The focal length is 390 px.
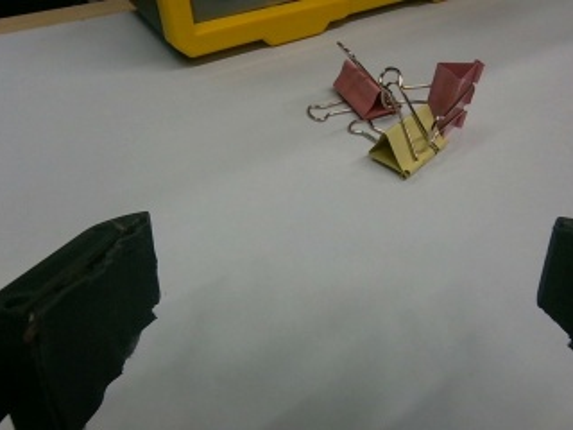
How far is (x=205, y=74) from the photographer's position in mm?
285

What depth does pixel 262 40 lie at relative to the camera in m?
0.320

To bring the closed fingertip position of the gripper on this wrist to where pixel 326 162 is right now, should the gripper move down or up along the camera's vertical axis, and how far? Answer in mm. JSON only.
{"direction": "up", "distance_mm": 38}

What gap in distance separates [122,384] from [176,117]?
0.164 m

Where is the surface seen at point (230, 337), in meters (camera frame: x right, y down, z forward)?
(-0.021, 0.047, 0.151)

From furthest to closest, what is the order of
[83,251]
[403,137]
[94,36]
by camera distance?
[94,36], [403,137], [83,251]

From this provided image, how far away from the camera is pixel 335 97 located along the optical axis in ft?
0.866

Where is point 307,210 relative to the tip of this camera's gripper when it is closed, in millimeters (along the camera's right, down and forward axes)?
(-6, -10, 82)

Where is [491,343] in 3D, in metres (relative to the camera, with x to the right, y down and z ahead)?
(0.080, 0.050, 0.146)

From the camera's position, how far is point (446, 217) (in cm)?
19.0

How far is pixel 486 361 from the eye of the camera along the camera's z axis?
0.464ft

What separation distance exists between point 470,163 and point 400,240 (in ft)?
0.251

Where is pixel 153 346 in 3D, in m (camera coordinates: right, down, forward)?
(-0.050, 0.050, 0.149)

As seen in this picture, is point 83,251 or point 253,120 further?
point 253,120

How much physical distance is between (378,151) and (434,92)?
4.7 centimetres

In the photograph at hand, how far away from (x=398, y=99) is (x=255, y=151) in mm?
111

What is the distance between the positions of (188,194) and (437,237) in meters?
0.126

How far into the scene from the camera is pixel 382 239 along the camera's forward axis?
0.596ft

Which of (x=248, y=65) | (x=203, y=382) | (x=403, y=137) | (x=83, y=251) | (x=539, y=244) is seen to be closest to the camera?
(x=83, y=251)

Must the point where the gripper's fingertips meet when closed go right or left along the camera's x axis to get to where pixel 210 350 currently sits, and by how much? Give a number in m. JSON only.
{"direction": "left", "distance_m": 0.045}

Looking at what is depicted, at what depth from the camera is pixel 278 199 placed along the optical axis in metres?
0.200

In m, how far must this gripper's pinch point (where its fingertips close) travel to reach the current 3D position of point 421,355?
0.065

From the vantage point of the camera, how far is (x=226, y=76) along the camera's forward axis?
11.16 inches

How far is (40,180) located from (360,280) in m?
0.174

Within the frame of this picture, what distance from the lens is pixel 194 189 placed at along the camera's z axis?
0.677 feet

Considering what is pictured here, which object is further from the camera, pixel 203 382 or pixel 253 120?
pixel 253 120

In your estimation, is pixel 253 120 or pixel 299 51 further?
pixel 299 51
